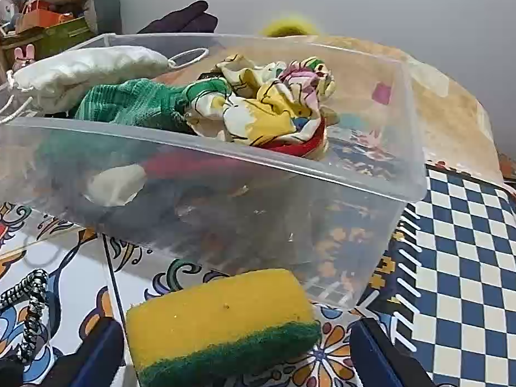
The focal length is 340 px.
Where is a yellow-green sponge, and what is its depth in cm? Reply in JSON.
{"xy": [249, 322], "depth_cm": 10.5}
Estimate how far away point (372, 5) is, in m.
1.104
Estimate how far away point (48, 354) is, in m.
0.133
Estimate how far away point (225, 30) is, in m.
1.401
